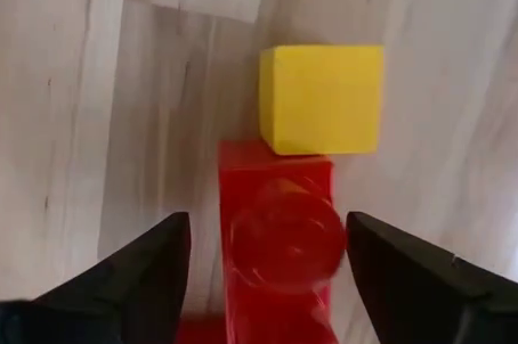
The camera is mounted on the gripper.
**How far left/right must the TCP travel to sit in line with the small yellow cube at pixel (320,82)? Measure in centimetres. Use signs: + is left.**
-1.2

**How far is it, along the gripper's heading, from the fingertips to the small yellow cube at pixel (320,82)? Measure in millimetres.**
7

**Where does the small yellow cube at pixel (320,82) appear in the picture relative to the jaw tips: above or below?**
above

